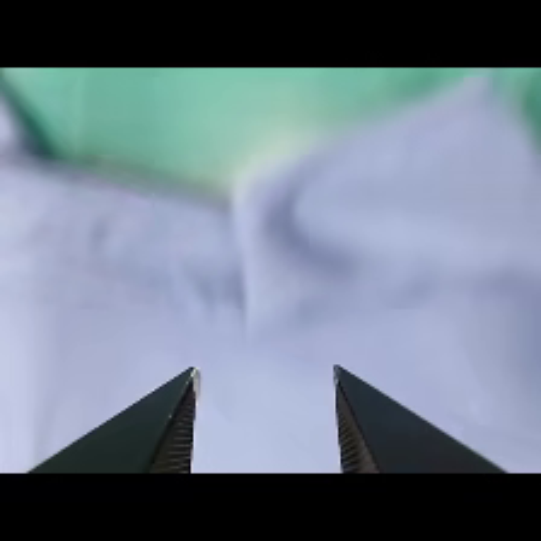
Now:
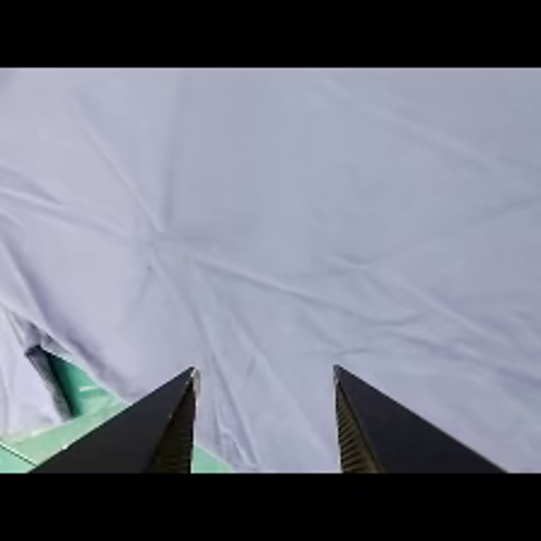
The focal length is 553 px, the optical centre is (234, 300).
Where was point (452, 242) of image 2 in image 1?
out of view
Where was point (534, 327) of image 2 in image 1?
out of view
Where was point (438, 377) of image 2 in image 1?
out of view
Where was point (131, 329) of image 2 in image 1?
out of view
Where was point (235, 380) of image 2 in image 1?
out of view
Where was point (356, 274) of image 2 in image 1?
out of view
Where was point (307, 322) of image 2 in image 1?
out of view
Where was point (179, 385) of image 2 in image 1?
on the gripper
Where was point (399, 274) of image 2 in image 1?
out of view
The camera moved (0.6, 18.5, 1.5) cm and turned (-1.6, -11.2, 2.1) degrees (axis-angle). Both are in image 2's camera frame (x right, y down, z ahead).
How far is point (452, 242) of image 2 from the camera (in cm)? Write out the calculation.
Same point in image 1: out of view, so can't triangulate
Depth ≈ 30.6 cm
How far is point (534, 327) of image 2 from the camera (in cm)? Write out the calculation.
Same point in image 1: out of view, so can't triangulate
Depth ≈ 29.2 cm
